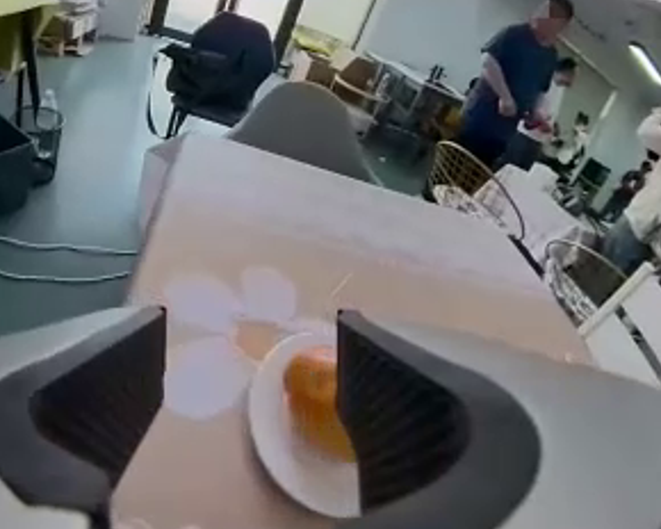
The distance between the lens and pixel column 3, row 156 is 2.5 ft.
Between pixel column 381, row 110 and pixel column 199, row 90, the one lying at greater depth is pixel column 381, row 110.
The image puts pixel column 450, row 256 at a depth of 1.9 ft.
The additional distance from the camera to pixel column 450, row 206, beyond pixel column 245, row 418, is 4.2 ft.
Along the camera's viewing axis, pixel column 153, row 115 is 6.4 ft out.
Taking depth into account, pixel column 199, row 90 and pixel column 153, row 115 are 3.1 ft apart.
